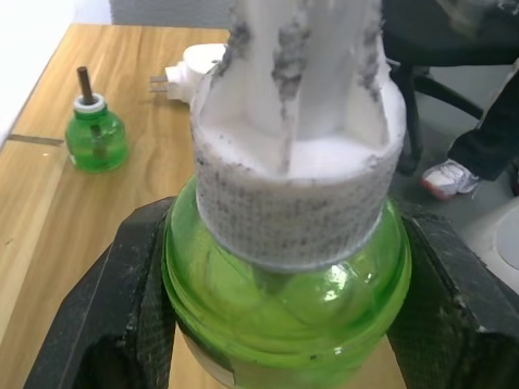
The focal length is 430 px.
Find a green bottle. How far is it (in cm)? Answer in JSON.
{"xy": [279, 337], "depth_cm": 6.1}
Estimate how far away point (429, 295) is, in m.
0.07
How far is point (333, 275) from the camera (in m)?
0.06
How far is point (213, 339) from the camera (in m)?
0.06
